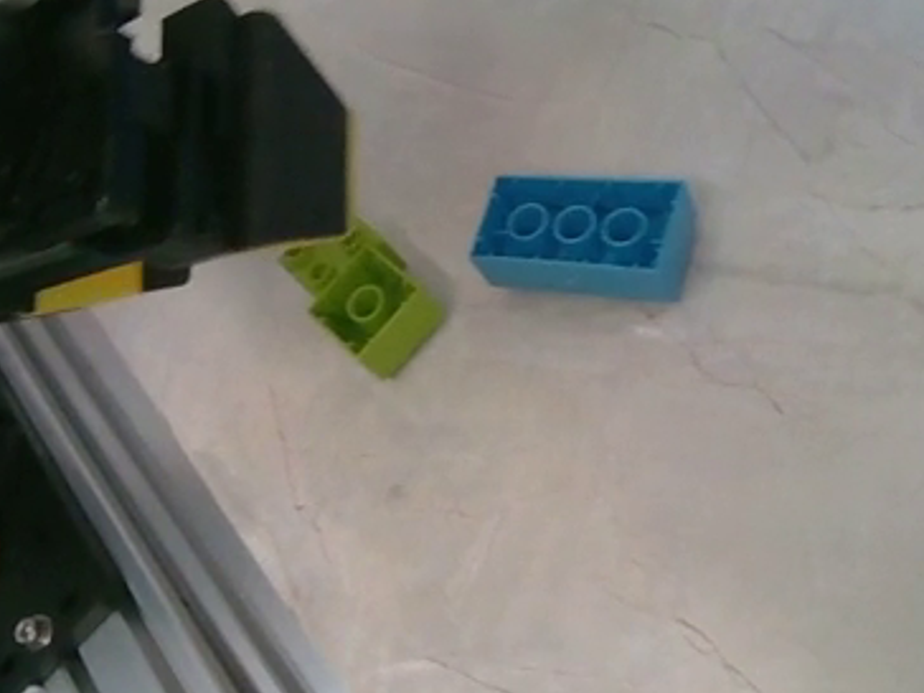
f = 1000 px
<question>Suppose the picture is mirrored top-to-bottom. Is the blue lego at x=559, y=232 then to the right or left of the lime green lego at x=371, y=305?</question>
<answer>right</answer>
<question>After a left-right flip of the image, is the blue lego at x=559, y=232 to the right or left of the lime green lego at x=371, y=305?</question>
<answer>left</answer>
